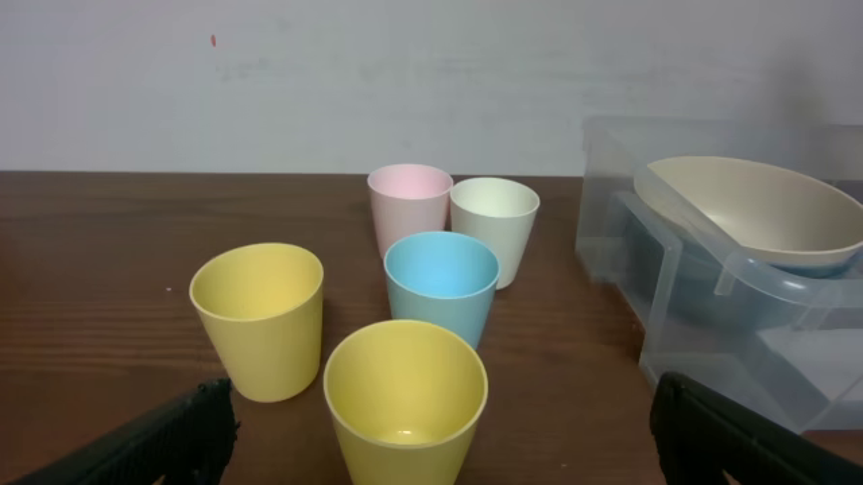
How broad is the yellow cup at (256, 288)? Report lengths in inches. 2.6 inches
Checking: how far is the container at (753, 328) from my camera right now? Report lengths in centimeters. 24.1 centimeters
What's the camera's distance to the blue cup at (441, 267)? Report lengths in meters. 0.322 meters
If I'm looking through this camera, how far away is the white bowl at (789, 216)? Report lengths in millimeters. 400 millimeters
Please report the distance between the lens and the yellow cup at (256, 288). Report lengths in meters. 0.293 meters
